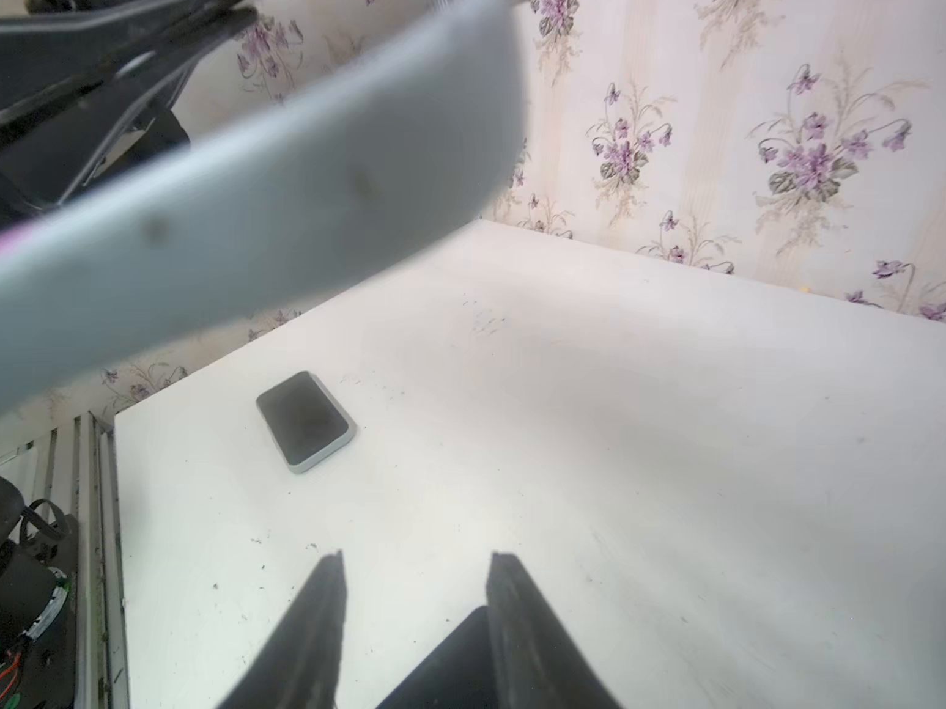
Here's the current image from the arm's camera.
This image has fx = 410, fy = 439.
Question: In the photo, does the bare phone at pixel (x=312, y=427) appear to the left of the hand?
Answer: Yes.

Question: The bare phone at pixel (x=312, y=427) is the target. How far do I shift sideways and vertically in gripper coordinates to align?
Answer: Left: 4.1 inches and down: 7.7 inches.

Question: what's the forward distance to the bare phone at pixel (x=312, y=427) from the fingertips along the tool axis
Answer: 11.8 inches.

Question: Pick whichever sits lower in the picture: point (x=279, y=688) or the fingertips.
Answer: Point (x=279, y=688).

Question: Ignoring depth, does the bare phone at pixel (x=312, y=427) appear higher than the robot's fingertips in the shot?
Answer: Yes.

